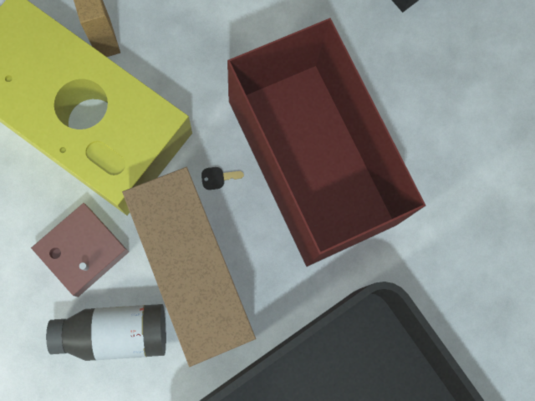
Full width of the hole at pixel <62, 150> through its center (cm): 0.6
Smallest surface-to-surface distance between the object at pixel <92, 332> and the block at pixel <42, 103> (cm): 8.5
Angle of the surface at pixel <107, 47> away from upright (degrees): 0
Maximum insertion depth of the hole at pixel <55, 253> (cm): 0.9
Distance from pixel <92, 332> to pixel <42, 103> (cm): 20.6
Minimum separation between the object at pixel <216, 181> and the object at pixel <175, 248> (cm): 1.0
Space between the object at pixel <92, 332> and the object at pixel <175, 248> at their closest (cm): 0.8
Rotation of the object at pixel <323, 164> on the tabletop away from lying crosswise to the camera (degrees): 65
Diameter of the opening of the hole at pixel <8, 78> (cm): 0.6
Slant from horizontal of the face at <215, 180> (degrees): 0
